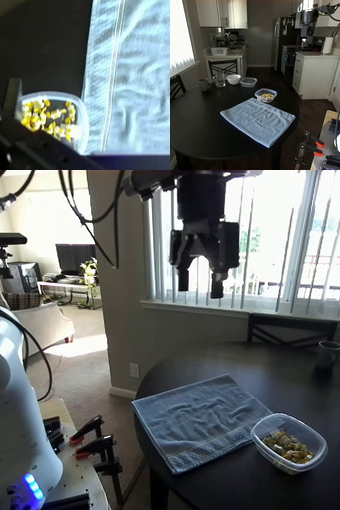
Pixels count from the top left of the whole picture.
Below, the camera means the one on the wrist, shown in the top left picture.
Question: Need depth of the towel at (149,59) from the camera. A rough figure will do.
Answer: Looks like 64 centimetres.

Question: Need depth of the bowl at (84,123) from the camera. A rough figure will do.
Answer: Looks like 70 centimetres.

Question: Need depth of pixel (117,76) from the camera. A rough figure will do.
Answer: Looks like 66 centimetres.

Question: Need depth of pixel (118,55) from the camera. A rough figure will do.
Answer: Looks like 63 centimetres.

